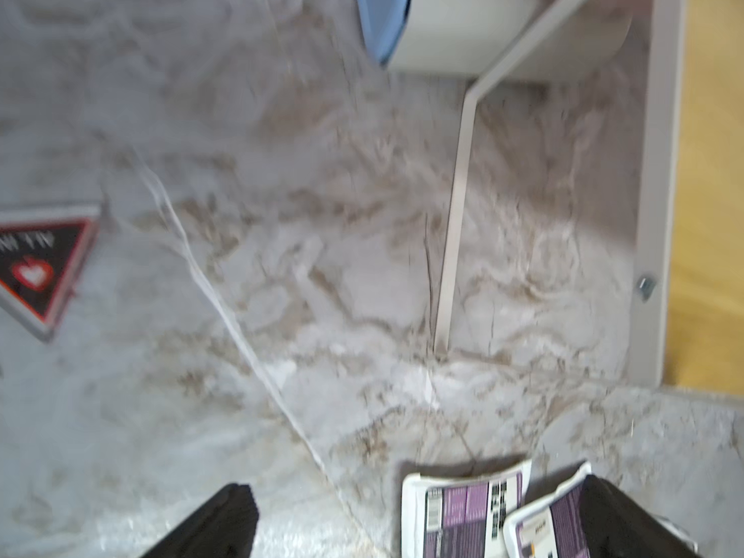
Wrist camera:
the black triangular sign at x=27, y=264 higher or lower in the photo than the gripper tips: higher
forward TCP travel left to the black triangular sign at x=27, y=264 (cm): 10.3
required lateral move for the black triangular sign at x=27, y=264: left
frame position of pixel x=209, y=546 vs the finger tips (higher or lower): lower
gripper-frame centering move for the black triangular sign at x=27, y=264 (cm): left 20.0 and up 2.8
